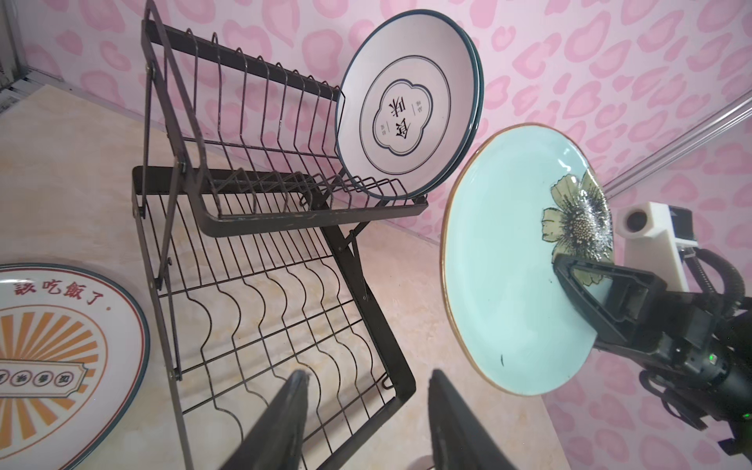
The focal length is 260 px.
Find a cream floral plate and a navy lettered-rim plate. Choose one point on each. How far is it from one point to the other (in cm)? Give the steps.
Cream floral plate: pixel (526, 206), depth ≈ 22.3 cm
Navy lettered-rim plate: pixel (411, 98), depth ≈ 32.3 cm
Offset in the image plane ≈ 15.7 cm
Depth offset = 32.3 - 22.3 = 10.0 cm
Straight-line distance = √(offset in the image plane² + depth offset²) = √(15.7² + 10.0²) = 18.6 cm
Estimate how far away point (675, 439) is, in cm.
53.3
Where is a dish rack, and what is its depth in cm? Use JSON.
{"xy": [264, 302], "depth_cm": 40.3}
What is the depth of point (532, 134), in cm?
21.2
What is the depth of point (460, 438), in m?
0.064
